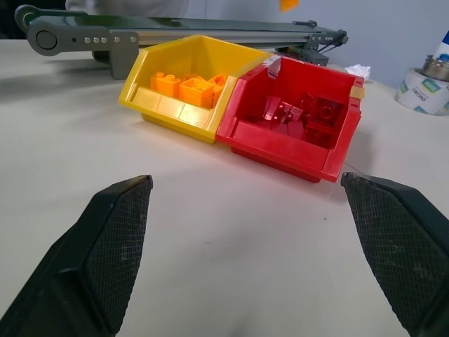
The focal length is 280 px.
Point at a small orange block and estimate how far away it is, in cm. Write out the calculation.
Pixel: (195, 91)
Edge pixels: (180, 88), (212, 96)
Span in pixels = √((212 − 180)² + (96 − 88)²) = 33 px
Physical span ≈ 4.0 cm
Depth = focal length × physical span ÷ span in pixels = 280 × 4.0 ÷ 33 = 33.9 cm
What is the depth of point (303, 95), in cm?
36.1
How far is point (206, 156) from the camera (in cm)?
28.1
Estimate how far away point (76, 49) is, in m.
0.361
